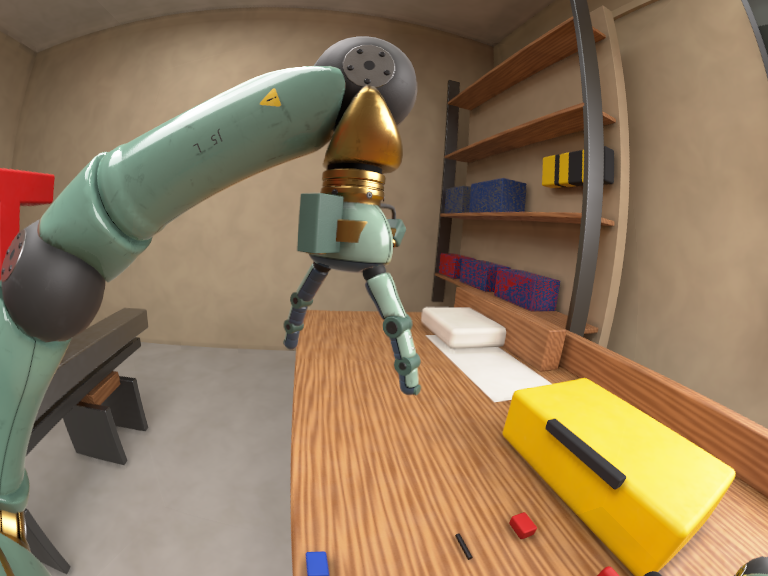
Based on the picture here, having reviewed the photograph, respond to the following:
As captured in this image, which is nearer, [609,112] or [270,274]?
[609,112]

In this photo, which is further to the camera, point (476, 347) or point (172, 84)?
point (172, 84)

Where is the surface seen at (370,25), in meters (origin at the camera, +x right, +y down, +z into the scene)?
(-0.164, -3.196, 3.030)

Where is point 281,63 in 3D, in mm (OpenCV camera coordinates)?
(-1164, -2548, 2929)

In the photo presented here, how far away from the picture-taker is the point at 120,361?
1715mm

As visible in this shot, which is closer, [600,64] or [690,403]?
[690,403]

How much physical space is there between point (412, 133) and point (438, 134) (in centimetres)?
32.6

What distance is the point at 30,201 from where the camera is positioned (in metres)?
0.798

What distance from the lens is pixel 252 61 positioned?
2.844 meters

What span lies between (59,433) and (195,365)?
1645 millimetres

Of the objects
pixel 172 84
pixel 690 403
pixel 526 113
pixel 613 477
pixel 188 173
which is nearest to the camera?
pixel 188 173

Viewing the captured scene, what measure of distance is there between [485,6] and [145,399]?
521.2 cm

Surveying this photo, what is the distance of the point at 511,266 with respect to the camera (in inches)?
103.06

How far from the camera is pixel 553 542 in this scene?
49.0 cm

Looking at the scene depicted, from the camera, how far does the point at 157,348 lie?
3.099 meters

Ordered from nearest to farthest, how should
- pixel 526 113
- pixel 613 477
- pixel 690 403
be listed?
pixel 613 477
pixel 690 403
pixel 526 113

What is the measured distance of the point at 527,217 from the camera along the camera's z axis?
205.4 centimetres

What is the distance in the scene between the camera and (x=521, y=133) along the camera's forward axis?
6.810ft

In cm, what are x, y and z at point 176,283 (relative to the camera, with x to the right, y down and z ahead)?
(-236.6, -5.1, 316.7)

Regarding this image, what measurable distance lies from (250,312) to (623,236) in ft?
11.615

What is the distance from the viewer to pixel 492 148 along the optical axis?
2627 mm

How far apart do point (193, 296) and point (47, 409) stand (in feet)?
8.221

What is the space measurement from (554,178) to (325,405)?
198.6 cm
